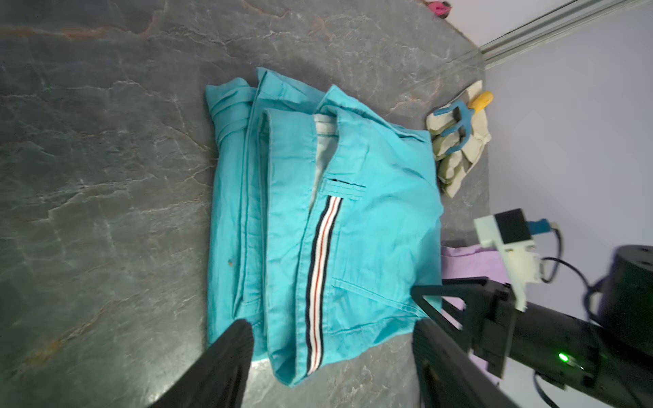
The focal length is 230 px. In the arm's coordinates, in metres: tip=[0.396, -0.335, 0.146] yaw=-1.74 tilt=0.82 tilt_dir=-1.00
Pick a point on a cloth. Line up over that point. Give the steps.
Cloth: pixel (327, 210)
Spot straight below the gripper: (245, 276)
Offset right in the picture ~ 0.067 m
Offset up in the picture ~ 0.048 m
Picture right, in the arm's axes = (cos(yaw), sin(yaw)) = (cos(-1.74), sin(-1.74)) = (-0.168, -0.986)
Picture up, in the arm's axes = (-sin(yaw), cos(yaw)) = (0.986, -0.168)
Move = offset right * picture right + offset up * picture up = 0.067 * (-0.168, -0.986) + 0.048 * (0.986, -0.168) = (0.036, -0.074) m
Goal = tip + move = (0.396, -0.335) + (0.036, -0.074) = (0.432, -0.409) m
Length of the move = sqrt(0.036**2 + (-0.074)**2) = 0.082 m
Lined up to begin with (within 0.02 m)? 0.082 >= 0.02, so no
